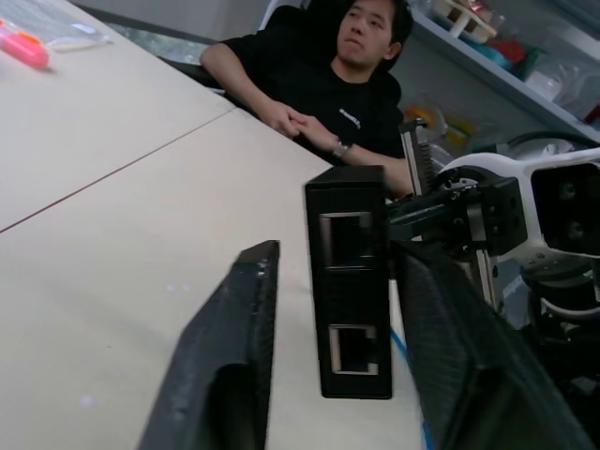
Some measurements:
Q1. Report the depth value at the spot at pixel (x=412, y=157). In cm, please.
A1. 18.4 centimetres

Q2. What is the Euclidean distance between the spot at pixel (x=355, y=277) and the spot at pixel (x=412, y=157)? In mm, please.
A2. 105 millimetres

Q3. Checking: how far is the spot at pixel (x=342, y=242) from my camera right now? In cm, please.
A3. 10.1 centimetres

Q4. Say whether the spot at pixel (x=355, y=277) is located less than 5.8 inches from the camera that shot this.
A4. yep

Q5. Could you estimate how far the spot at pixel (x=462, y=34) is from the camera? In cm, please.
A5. 139.5 centimetres

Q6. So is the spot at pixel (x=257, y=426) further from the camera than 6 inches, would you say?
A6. nope

